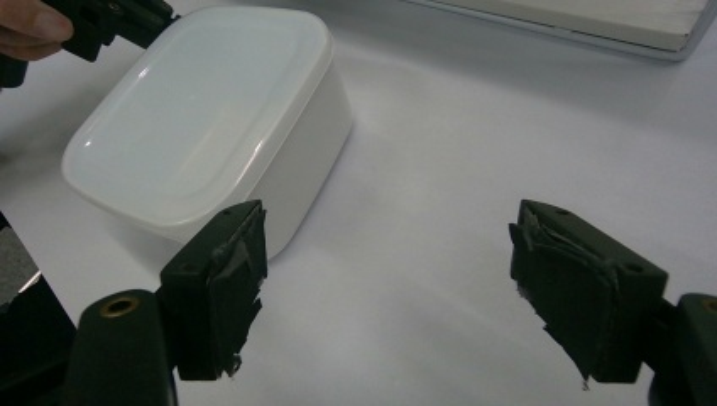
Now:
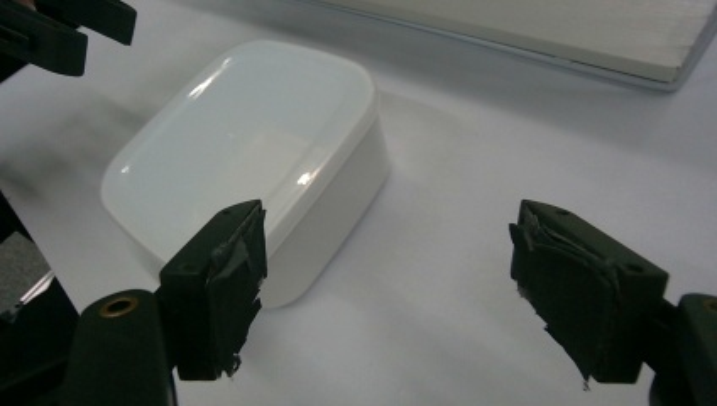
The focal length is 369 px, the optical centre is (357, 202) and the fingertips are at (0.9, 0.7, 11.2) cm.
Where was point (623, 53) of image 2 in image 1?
[626, 21]
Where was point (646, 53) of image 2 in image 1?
[652, 20]
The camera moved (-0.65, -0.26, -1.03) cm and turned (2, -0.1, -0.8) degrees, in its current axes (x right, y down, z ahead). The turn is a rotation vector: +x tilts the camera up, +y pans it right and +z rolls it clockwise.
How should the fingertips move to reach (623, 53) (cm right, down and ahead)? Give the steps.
Match in image 1: (626, 21)
Lens distortion: small
Corrected for the turn = (626, 21) rotated by (-2, 0.1, 0.8) degrees = (625, 40)
Shift in y = 40 - 53 = -13 px
Pixels from centre = 40 - 202 = -162 px
Depth = (focal length * move down - pixels from centre * move ahead) / shift = (369 * (-0.26) - (-162) * (-1.03)) / (-13) = (-95.94 - 166.86) / (-13) = -262.8 / (-13) = 20.2 cm
Right of the camera: about 14.7 cm
Down from the camera: about -8.3 cm
Offset = (right, down, depth) - fingertips = (14.7, -8.3, 20.2) - (0.9, 0.7, 11.2) = (13.8, -9.0, 9.0) cm
Between the fingers? no
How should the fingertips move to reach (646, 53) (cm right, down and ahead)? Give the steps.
Match in image 1: (652, 20)
Lens distortion: small
Corrected for the turn = (652, 20) rotated by (-2, 0.1, 0.8) degrees = (651, 40)
Shift in y = 40 - 53 = -13 px
Pixels from centre = 40 - 202 = -162 px
Depth = (focal length * move down - pixels from centre * move ahead) / shift = (369 * (-0.26) - (-162) * (-1.03)) / (-13) = (-95.94 - 166.86) / (-13) = -262.8 / (-13) = 20.2 cm
Right of the camera: about 16.0 cm
Down from the camera: about -8.3 cm
Offset = (right, down, depth) - fingertips = (16.0, -8.3, 20.2) - (0.9, 0.7, 11.2) = (15.1, -9.0, 9.0) cm
Between the fingers? no
